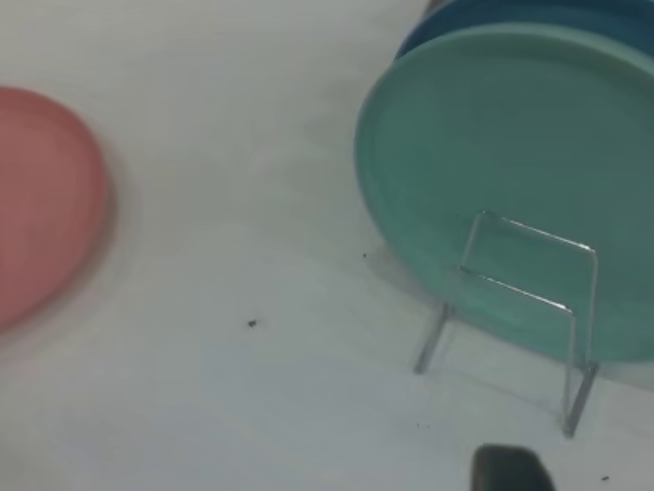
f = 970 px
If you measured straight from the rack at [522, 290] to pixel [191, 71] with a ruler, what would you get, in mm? 300 millimetres
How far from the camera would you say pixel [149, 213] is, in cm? 61.0 centimetres
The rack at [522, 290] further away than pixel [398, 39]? No
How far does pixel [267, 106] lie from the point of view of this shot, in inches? 26.1 inches
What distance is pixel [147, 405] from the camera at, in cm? 52.7 centimetres
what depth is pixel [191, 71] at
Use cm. 68.9 centimetres
